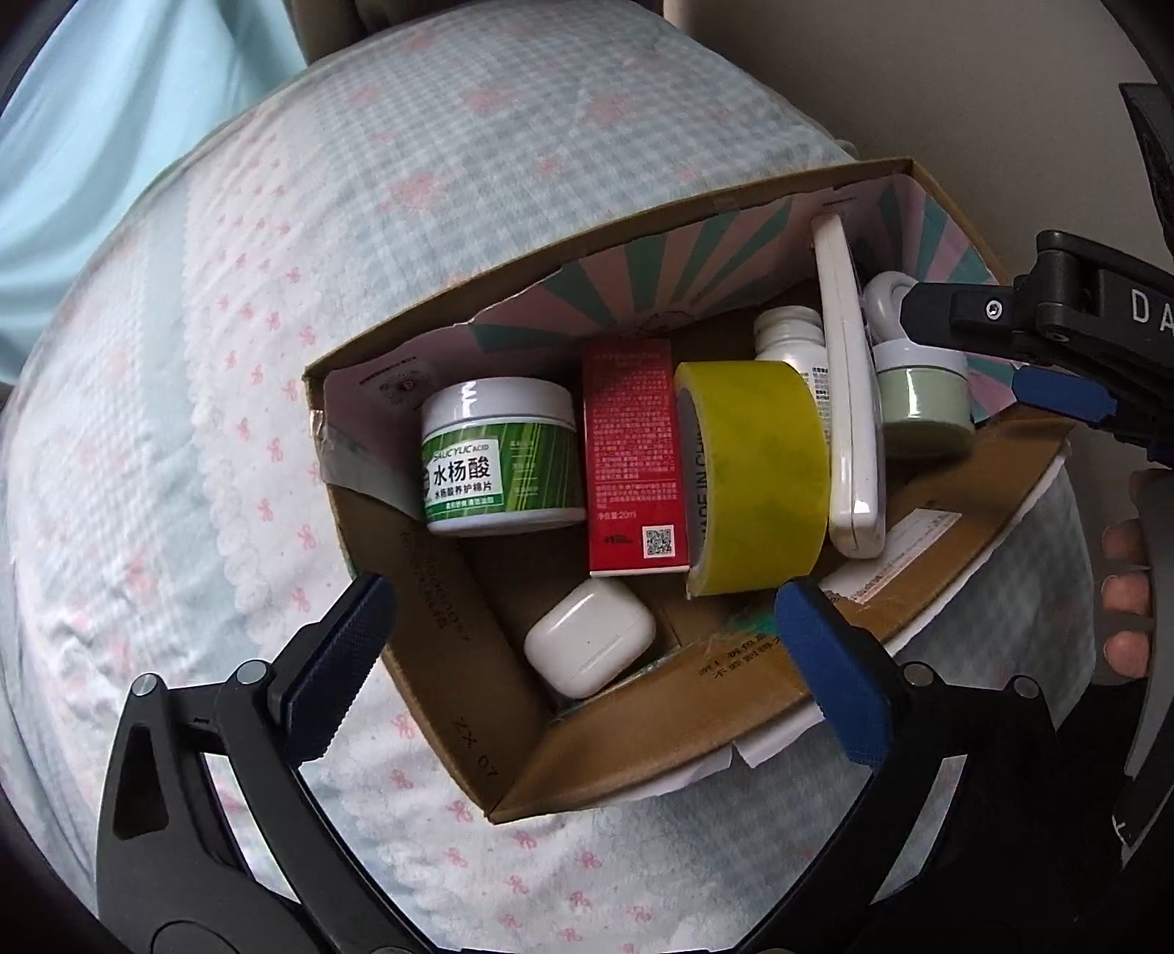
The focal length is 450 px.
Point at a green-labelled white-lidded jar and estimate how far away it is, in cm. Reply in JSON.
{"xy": [499, 452], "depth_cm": 16.2}
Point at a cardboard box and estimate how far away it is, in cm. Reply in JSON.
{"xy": [470, 597], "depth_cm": 19.1}
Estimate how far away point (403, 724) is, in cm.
20.1
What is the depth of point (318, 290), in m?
0.259
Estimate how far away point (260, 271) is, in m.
0.267
